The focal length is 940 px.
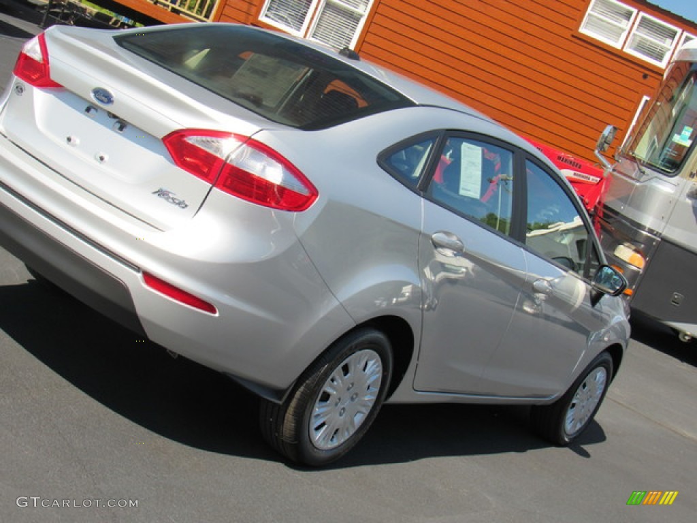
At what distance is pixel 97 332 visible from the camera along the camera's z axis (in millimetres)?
5027

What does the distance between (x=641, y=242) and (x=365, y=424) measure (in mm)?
6519

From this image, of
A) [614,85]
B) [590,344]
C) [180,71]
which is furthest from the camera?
[614,85]

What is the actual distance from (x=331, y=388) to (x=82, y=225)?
1237 mm

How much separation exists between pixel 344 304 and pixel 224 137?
822mm

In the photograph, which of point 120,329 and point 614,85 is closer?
point 120,329

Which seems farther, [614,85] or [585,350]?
[614,85]

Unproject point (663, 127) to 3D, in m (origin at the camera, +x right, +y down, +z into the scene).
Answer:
(3.50, -1.49, 10.48)

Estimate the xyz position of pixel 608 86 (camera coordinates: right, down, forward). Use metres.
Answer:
(5.04, -3.39, 18.30)

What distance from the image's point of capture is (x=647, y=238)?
10008mm

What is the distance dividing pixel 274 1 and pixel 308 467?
14948mm

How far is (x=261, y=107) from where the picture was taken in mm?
3852

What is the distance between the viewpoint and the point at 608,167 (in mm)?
11328

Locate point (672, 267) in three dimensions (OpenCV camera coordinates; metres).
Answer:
(3.40, 0.07, 9.91)

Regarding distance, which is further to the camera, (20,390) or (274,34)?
(274,34)

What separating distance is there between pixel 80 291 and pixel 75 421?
0.60 metres

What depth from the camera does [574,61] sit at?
59.4ft

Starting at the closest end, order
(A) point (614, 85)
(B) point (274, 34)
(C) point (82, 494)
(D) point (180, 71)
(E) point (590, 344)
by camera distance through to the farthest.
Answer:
1. (C) point (82, 494)
2. (D) point (180, 71)
3. (B) point (274, 34)
4. (E) point (590, 344)
5. (A) point (614, 85)

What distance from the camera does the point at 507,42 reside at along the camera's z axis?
17969 mm

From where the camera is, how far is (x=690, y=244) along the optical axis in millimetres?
9727

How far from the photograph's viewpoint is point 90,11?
19.4 meters

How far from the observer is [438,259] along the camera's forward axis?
425 cm

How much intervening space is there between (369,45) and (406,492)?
14.6 meters
